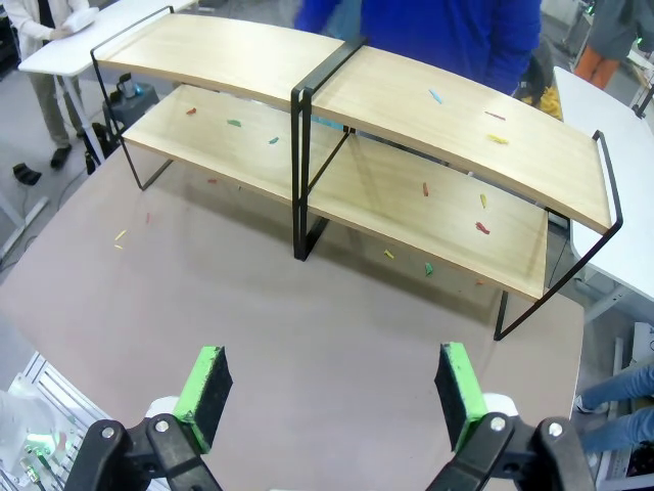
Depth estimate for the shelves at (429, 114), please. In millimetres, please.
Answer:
Roughly 420 millimetres from the viewpoint.
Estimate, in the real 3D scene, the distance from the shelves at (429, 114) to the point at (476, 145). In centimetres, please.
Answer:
They're about 7.1 centimetres apart.
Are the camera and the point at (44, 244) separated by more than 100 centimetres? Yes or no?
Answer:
no
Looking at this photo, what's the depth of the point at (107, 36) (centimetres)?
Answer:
I'd say 122.8 centimetres.
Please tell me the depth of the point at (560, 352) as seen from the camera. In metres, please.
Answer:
Approximately 0.619 metres.
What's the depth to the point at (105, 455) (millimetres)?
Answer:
Close to 73 millimetres.
